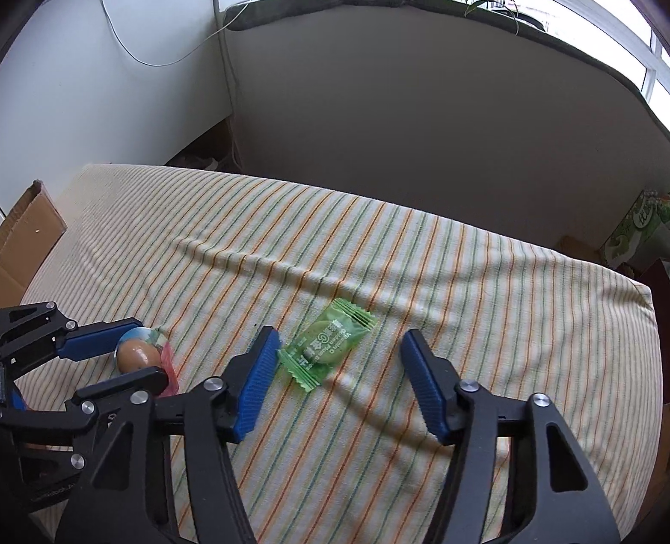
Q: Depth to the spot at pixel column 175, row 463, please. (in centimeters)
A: Depth: 8.5 centimeters.
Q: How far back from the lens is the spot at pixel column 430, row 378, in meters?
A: The spot at pixel column 430, row 378 sits about 0.082 meters away.
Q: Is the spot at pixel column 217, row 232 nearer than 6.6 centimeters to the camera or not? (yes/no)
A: No
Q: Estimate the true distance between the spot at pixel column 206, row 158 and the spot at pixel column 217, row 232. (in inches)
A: Roughly 25.3 inches in a straight line.
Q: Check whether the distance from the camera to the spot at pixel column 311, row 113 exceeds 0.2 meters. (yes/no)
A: Yes
